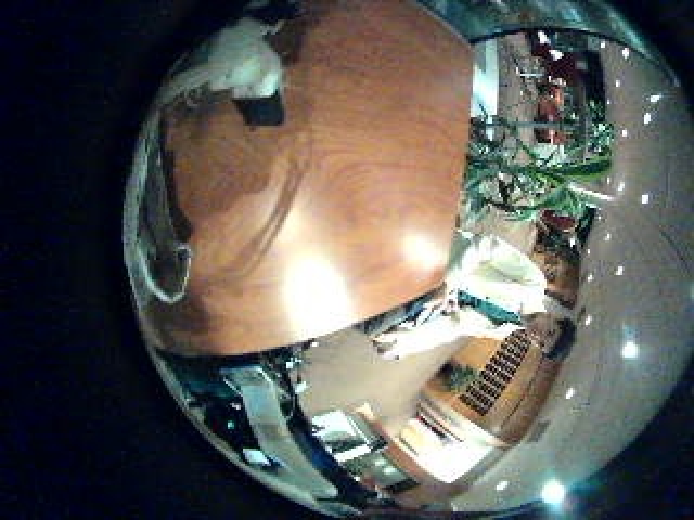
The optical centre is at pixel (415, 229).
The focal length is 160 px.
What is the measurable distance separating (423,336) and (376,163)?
74.6 centimetres

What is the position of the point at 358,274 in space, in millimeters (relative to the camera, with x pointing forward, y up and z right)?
(240, -70, -89)

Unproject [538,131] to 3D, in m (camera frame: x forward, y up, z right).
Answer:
(2.936, 2.361, 2.959)

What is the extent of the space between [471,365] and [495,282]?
440.0 centimetres

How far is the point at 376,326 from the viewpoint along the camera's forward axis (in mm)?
558

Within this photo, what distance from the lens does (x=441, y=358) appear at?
117.70 inches

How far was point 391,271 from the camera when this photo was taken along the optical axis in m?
0.285

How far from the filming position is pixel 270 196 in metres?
0.135

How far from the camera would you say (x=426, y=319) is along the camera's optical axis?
2.138ft

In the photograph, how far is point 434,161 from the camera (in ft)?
0.913

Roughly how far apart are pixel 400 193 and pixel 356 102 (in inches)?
5.63

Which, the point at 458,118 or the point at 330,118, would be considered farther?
the point at 458,118

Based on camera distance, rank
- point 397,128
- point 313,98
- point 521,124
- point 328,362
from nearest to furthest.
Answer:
point 313,98 → point 397,128 → point 328,362 → point 521,124

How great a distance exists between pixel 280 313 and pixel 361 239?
0.526 ft

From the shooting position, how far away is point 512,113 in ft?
6.794

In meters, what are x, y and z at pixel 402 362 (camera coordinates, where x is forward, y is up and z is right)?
(1.950, -1.962, -0.204)

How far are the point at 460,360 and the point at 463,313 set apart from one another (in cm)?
417.6

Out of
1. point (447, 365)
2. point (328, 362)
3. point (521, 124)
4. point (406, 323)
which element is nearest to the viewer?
point (406, 323)

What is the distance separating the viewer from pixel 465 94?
0.902 feet

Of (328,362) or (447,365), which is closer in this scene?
(328,362)

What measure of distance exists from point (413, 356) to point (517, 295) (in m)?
2.271

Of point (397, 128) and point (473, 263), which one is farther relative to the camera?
point (473, 263)

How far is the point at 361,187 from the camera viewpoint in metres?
0.206
